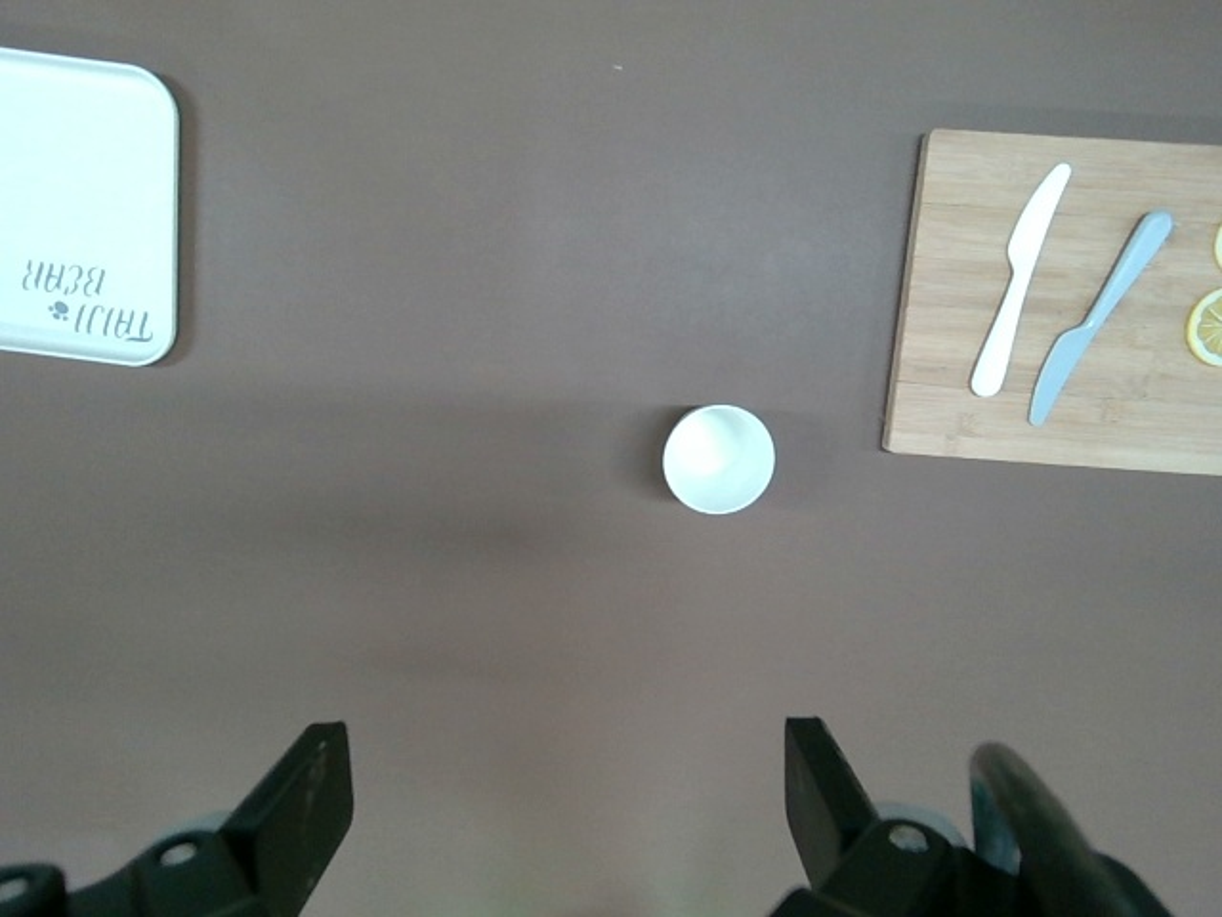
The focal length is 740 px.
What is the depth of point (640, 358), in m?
0.58
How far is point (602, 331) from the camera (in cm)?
57.7
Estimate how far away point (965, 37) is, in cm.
53.2
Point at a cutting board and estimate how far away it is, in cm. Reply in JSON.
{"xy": [1138, 405], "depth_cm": 56.3}
